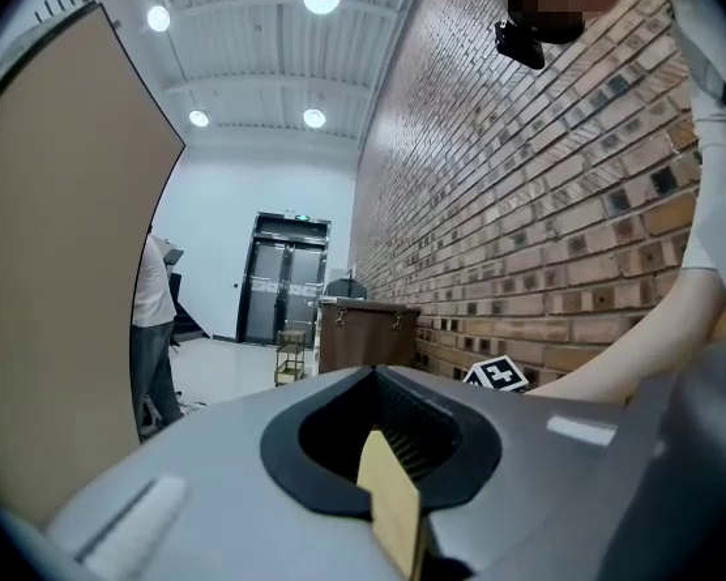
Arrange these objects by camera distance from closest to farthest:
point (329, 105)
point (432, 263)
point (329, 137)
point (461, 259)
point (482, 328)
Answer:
point (482, 328), point (461, 259), point (432, 263), point (329, 105), point (329, 137)

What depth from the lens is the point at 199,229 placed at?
3835 mm

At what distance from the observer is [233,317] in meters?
3.977

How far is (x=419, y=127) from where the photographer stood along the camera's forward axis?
3.602ft

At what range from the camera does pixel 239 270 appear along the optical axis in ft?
13.299

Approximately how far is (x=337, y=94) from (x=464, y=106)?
4.646 meters

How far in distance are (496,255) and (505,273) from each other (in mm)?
72

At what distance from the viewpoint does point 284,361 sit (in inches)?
119.86

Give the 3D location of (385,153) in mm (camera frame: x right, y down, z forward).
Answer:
(261, -1607, 1988)

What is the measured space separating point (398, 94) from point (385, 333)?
8.444 feet

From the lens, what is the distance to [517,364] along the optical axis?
424 millimetres

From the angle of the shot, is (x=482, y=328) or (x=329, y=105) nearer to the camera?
(x=482, y=328)

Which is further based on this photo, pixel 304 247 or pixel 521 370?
pixel 304 247

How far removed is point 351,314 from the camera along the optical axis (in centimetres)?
73.8

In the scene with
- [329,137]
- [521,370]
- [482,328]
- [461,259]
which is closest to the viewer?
[521,370]

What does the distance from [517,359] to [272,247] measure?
478.6cm

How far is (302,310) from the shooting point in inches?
172.78

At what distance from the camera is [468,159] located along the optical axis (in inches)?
25.46

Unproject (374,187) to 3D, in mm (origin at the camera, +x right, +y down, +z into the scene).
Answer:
(146, -1404, 2463)

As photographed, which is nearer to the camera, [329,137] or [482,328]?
[482,328]

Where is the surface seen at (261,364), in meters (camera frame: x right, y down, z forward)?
(-1.654, 1.238, 2.975)

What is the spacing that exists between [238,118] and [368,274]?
576.6cm

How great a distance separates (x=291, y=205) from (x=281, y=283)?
75.45 inches
